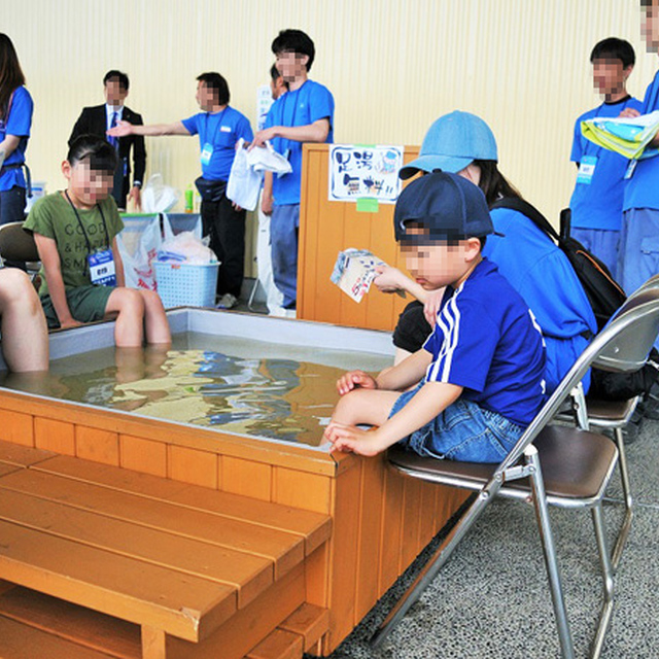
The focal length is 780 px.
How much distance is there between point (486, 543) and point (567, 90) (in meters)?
4.26

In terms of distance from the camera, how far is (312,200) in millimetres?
3918

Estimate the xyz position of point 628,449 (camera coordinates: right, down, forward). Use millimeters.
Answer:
(1181, 474, 3084)

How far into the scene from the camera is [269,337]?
346cm

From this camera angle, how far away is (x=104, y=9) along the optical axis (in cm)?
725

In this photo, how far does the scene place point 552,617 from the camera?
1847mm

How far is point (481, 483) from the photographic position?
154 cm

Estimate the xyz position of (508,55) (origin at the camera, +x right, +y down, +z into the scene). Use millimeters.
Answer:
(1308, -2010, 5719)

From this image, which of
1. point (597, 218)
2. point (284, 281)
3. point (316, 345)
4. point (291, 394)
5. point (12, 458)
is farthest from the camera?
point (284, 281)

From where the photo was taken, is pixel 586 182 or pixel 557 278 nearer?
pixel 557 278

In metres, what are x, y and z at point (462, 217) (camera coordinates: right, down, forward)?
(0.27, -0.23, 1.60)

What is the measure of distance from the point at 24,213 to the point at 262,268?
2036 millimetres

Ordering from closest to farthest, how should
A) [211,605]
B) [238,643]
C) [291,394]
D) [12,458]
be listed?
[211,605], [238,643], [12,458], [291,394]

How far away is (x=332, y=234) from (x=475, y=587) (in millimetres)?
2239

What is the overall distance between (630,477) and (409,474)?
152 centimetres

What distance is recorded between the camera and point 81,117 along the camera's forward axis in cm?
661

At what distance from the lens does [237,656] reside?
4.55 feet

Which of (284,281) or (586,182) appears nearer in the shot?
(586,182)

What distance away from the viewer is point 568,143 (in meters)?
5.61

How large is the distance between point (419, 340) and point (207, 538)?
3.91ft

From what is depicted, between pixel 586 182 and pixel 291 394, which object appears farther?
pixel 586 182

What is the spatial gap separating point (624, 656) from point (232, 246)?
492 cm

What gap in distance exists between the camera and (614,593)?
1.95 metres
